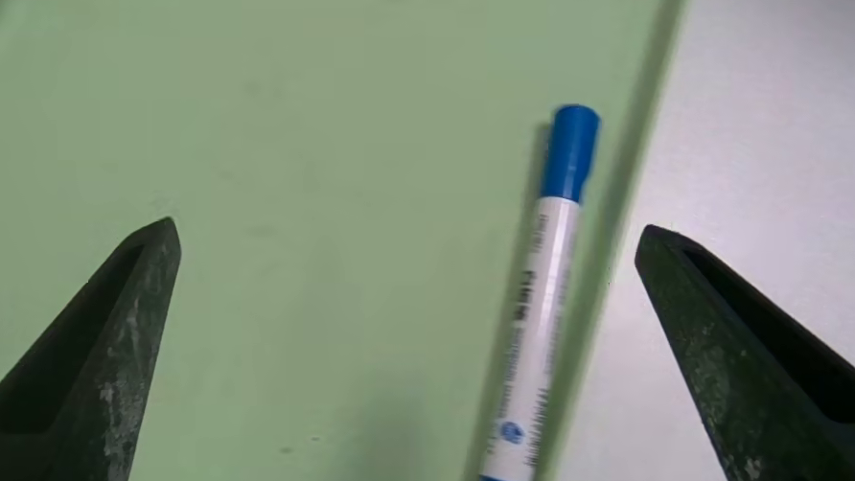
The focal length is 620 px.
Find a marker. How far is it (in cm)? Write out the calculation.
Location: (541, 303)
Edges: (518, 301), (564, 310)
Size in the image = √((564 - 518)² + (310 - 301)²) = 47 px
Actual size ≈ 1.6 cm
Distance = focal length · actual size / size in the image = 620 · 1.6 / 47 = 21.1 cm
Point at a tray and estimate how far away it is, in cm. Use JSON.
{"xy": [37, 106], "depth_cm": 24.8}
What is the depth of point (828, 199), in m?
0.236
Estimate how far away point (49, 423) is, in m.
0.075
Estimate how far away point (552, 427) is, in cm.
21.4
